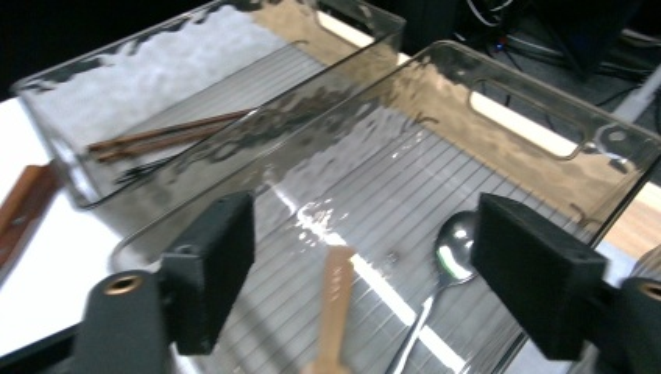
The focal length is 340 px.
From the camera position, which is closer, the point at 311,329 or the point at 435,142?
the point at 311,329

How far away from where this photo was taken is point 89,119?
294 mm

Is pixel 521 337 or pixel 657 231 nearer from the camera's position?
pixel 521 337

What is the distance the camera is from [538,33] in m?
1.439

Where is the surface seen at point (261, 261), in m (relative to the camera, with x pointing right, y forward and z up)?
(-0.048, 0.235, -0.051)

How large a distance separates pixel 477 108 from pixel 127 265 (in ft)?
0.840

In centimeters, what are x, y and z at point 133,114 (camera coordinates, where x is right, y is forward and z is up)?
(-18.6, 31.8, 6.9)

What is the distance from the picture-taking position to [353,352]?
197 millimetres

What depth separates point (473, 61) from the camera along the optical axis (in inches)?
9.54

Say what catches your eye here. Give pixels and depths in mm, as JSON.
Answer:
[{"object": "wooden handle", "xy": [335, 307], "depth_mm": 200}, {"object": "metal spoon", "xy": [451, 257], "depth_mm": 210}]

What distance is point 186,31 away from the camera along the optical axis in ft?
0.998

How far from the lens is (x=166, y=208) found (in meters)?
0.211

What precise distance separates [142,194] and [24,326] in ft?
0.424

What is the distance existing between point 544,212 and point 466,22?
126.4cm

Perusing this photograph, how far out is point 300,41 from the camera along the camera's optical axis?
38.8cm

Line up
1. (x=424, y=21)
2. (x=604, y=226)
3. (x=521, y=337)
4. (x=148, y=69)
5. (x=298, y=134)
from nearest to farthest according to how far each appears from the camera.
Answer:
(x=521, y=337) → (x=604, y=226) → (x=298, y=134) → (x=148, y=69) → (x=424, y=21)

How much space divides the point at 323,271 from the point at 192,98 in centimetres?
23.1

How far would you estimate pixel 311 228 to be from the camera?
24.8 cm
